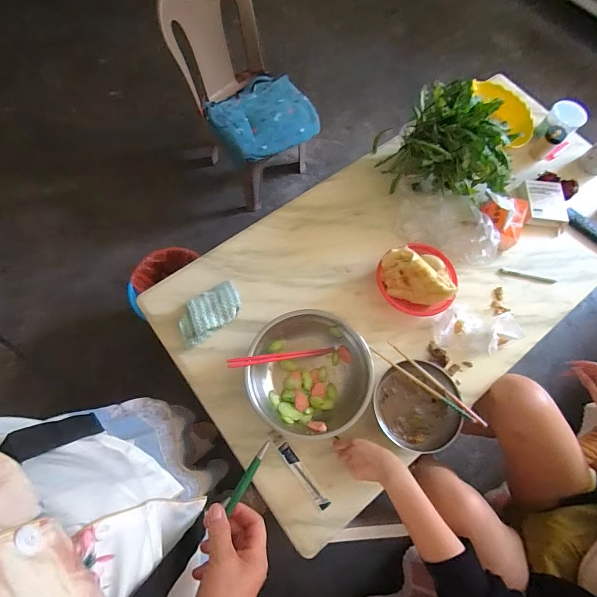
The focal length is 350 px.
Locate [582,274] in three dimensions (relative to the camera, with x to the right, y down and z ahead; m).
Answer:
(0.711, -0.061, 0.866)

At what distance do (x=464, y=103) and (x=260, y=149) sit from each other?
640 millimetres

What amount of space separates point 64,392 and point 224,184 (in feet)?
3.299

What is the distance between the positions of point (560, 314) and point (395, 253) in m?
0.437

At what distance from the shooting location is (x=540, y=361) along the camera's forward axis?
1.367 meters

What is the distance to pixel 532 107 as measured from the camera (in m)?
1.028

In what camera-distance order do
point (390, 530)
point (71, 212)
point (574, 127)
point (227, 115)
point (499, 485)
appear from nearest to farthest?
point (390, 530), point (574, 127), point (499, 485), point (227, 115), point (71, 212)

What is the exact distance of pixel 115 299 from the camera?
4.411 feet

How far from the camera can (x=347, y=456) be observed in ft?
2.113

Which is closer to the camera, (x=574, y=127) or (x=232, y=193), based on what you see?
(x=574, y=127)

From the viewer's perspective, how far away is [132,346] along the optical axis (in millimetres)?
1276

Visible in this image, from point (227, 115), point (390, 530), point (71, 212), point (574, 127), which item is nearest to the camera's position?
point (390, 530)

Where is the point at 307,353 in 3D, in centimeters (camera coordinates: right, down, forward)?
(1.9, 11.5, 72.7)

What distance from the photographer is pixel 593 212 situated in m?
0.956

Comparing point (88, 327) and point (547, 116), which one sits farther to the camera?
point (88, 327)

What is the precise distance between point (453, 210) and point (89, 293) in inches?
51.39

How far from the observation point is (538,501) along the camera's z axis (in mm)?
778

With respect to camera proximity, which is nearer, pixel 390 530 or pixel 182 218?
pixel 390 530

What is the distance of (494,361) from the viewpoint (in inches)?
30.63

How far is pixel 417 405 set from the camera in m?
0.700

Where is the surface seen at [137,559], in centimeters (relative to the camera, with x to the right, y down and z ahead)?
(-15.0, 24.4, 32.3)

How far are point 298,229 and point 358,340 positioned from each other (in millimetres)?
322

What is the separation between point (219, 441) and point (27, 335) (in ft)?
2.651
